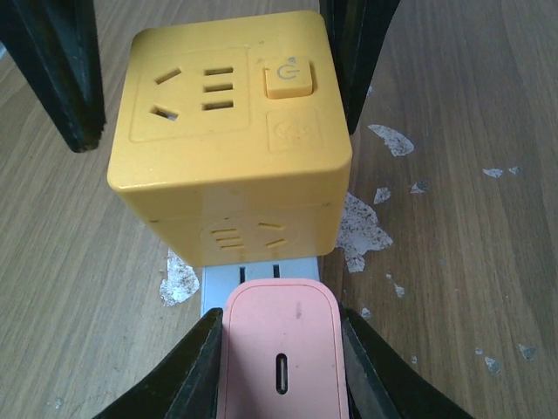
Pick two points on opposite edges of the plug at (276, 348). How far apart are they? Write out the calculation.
Real size ≈ 2.7 cm
Edge pixels: (222, 348), (343, 348)
Size in pixels = 343 - 222 = 121 px
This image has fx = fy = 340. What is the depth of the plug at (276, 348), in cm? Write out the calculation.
Depth = focal length * real size / size in pixels = 340 * 2.7 / 121 = 7.6 cm
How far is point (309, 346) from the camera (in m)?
0.08
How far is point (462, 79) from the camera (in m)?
0.20
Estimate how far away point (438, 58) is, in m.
0.21
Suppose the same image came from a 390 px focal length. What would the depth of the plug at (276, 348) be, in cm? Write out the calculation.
Depth = focal length * real size / size in pixels = 390 * 2.7 / 121 = 8.7 cm
